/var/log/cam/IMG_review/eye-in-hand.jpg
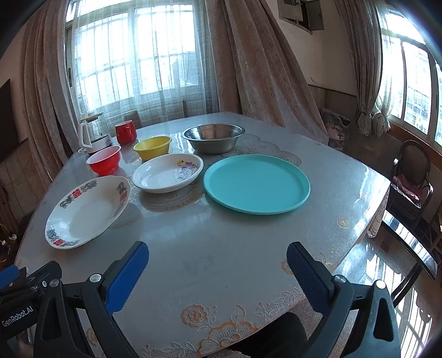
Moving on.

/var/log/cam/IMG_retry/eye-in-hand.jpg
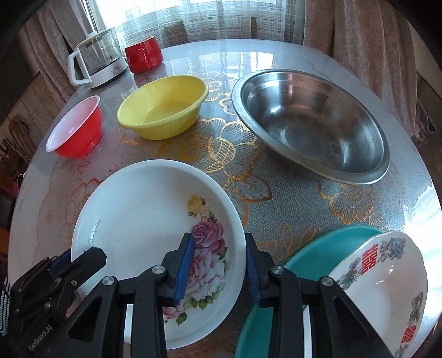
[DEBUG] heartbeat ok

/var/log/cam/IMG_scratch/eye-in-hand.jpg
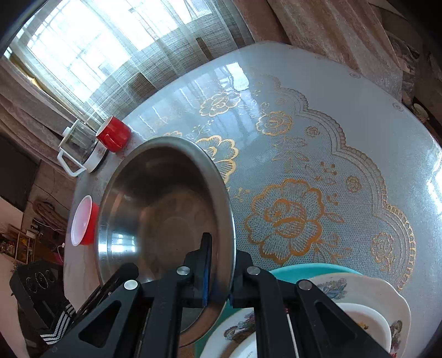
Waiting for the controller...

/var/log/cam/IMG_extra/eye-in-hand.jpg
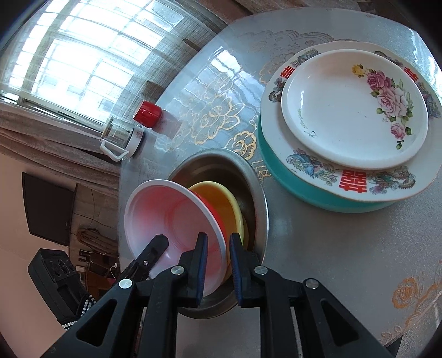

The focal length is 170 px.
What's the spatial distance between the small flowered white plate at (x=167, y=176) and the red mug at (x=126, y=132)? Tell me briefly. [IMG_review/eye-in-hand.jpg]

Straight-line distance, the small flowered white plate at (x=167, y=176) to the red mug at (x=126, y=132): 406 mm.

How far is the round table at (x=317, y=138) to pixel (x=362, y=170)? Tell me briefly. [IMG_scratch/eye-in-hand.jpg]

Between the round table at (x=317, y=138) and pixel (x=362, y=170), the distance is 74 mm.

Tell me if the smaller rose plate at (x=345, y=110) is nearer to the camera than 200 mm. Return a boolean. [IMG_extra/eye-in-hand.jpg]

True

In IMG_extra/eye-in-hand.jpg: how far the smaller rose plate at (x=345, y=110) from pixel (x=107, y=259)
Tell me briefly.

Between the smaller rose plate at (x=345, y=110) and pixel (x=107, y=259), the distance is 2377 mm.

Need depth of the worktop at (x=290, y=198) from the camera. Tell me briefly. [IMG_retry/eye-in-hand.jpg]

From where the picture was taken, the worktop at (x=290, y=198) is about 148 mm away.

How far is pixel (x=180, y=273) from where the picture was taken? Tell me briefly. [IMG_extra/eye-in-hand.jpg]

The estimated depth of pixel (x=180, y=273) from the camera is 75 mm.

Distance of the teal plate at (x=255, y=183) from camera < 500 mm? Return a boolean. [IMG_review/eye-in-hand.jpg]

True

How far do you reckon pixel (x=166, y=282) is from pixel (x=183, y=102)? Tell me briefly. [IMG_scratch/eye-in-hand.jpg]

The direct distance between pixel (x=166, y=282) and pixel (x=183, y=102) works out to 426 mm.

